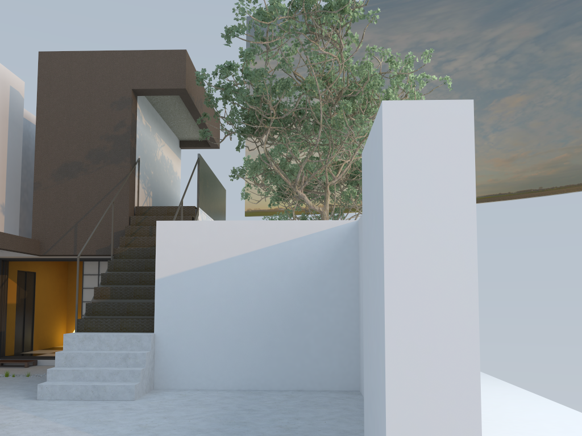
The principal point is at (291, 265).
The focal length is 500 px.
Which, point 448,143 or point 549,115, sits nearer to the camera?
point 448,143

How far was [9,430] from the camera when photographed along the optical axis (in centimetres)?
454

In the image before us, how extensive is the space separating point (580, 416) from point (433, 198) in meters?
7.59

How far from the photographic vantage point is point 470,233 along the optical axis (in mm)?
2629

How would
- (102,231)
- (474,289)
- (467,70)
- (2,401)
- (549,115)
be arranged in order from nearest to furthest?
1. (474,289)
2. (2,401)
3. (102,231)
4. (549,115)
5. (467,70)

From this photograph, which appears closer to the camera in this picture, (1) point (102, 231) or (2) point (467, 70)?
(1) point (102, 231)

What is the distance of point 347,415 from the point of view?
5135 mm

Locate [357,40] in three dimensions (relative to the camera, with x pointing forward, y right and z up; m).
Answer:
(6.94, 0.92, 3.11)

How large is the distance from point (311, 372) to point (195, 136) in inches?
306

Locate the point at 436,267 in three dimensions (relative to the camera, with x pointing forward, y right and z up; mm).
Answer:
(2621, 761, -12)

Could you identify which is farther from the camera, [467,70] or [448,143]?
[467,70]

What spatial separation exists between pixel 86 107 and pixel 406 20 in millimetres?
15486

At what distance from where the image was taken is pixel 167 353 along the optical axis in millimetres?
6644

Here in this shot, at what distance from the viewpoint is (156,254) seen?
6.74 meters

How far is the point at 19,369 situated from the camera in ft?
29.3

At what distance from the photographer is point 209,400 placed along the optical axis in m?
5.88

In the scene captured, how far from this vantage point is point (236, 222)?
22.1 ft

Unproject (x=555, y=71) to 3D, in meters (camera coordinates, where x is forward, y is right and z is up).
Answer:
(17.11, 9.00, 6.63)

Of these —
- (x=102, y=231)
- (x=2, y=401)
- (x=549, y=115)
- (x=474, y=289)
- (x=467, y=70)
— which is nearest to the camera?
(x=474, y=289)

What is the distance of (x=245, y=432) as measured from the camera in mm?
4448

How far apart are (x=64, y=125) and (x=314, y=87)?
4730 mm

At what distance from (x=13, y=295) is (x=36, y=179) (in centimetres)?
261

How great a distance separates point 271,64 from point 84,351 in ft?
59.7
